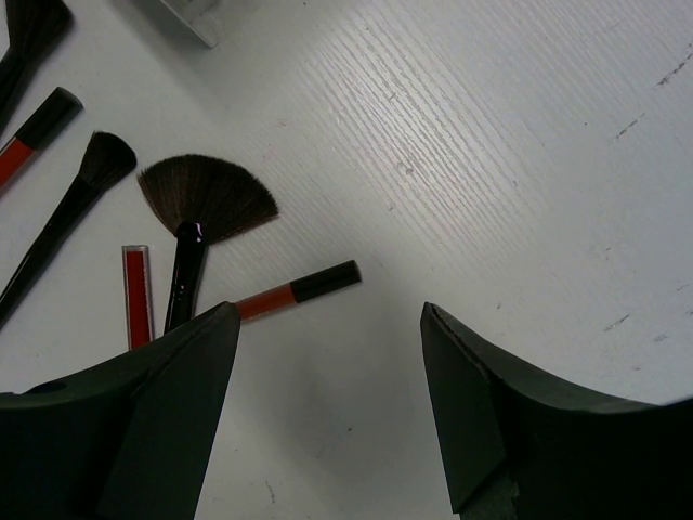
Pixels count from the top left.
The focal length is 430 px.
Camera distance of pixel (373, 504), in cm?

around 26.1 cm

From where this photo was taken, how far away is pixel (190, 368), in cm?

around 10.5 cm

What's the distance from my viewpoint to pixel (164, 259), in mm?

around 254 mm

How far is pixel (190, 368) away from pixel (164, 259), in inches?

around 6.6 in

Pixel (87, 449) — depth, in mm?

around 64 mm

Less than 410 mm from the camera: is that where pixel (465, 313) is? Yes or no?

yes

